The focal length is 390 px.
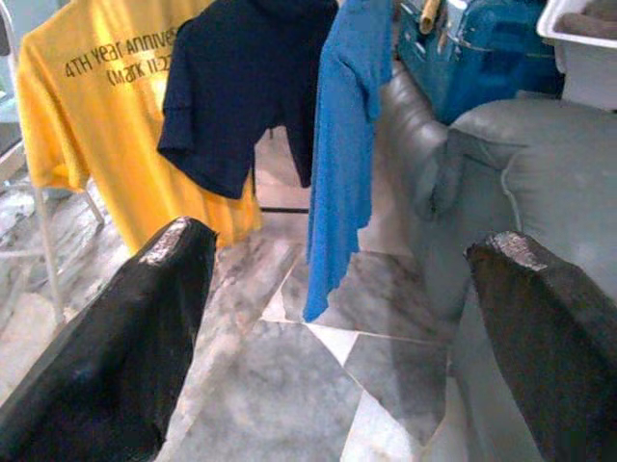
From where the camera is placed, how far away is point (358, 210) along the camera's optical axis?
2.791ft

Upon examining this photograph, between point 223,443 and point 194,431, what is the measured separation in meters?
0.066

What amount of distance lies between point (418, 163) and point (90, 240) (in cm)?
100.5

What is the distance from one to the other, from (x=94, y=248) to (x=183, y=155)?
0.770 m

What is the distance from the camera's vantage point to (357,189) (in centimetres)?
79.9

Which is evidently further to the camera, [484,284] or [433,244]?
[433,244]

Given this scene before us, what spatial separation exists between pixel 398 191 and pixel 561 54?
0.439 metres

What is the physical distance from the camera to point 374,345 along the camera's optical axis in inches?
36.35

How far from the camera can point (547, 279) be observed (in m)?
0.072

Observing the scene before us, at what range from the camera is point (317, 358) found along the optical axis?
0.900 metres

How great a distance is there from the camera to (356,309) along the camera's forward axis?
100.3 centimetres

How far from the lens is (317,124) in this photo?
62.3 cm

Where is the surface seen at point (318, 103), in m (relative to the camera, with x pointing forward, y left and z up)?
(0.602, -0.014, 0.188)

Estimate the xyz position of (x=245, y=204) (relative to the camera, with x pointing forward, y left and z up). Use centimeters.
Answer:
(97.0, 15.9, 5.2)

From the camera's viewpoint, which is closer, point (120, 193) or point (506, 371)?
point (506, 371)

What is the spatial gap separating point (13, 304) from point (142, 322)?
1233 millimetres

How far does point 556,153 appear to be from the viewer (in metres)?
0.525

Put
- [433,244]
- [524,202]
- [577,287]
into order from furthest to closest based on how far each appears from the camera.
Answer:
[433,244], [524,202], [577,287]

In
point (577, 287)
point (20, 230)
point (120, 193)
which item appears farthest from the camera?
point (20, 230)

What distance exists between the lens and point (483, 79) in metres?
0.766

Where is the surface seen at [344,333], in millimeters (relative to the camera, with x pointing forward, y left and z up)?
(950, -86, -263)

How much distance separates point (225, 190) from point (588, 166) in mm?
516

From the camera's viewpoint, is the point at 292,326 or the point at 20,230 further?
the point at 20,230
